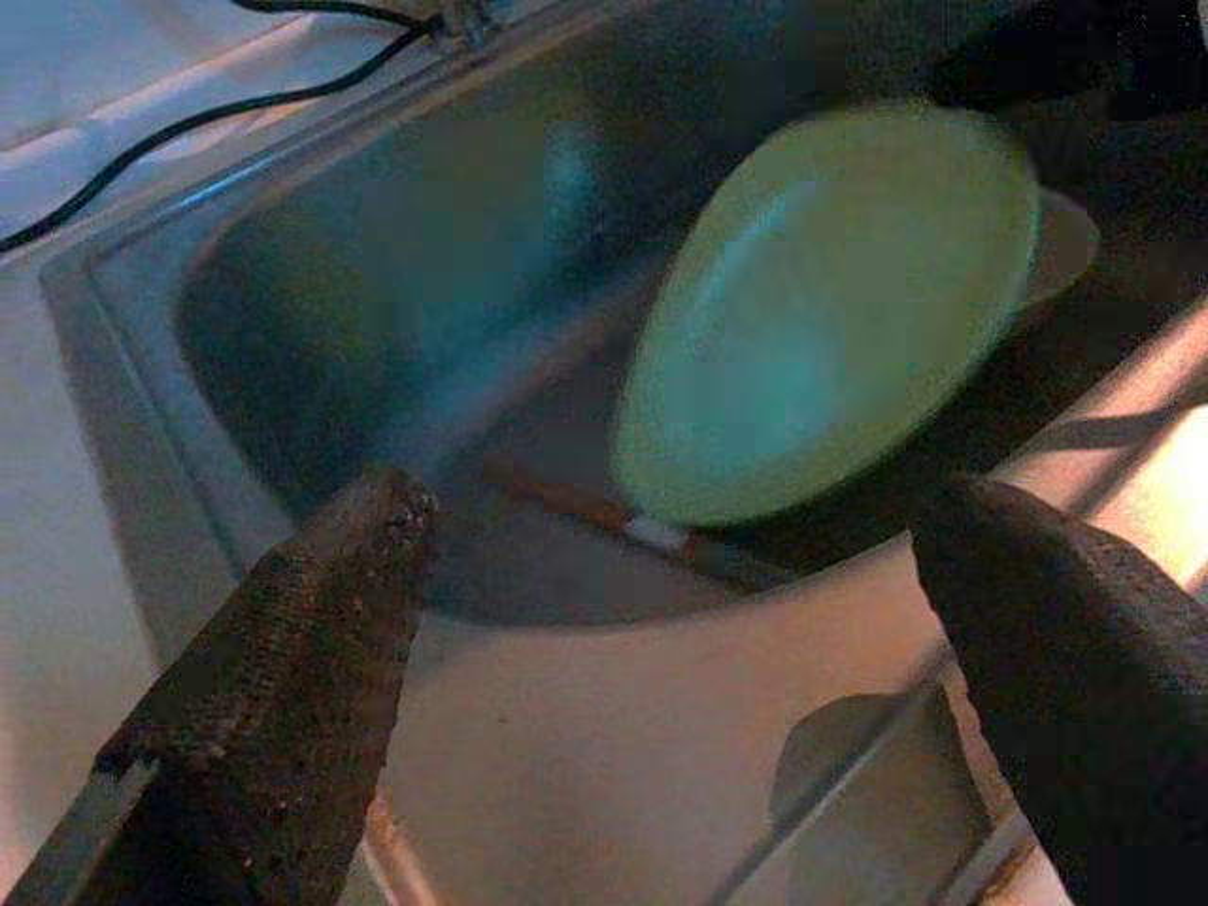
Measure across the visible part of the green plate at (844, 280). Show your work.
Real size ≈ 22.6 cm
Endpoints: (653, 514), (979, 117)
Size in pixels = √((979 − 653)² + (514 − 117)²) = 514 px
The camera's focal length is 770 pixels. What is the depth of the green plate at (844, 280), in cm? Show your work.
Depth = focal length × real size / size in pixels = 770 × 22.6 / 514 = 33.9 cm
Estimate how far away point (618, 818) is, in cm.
11.2
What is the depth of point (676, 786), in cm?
11.3
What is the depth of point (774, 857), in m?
0.10
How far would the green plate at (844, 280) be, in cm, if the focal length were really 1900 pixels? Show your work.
Depth = focal length × real size / size in pixels = 1900 × 22.6 / 514 = 83.5 cm
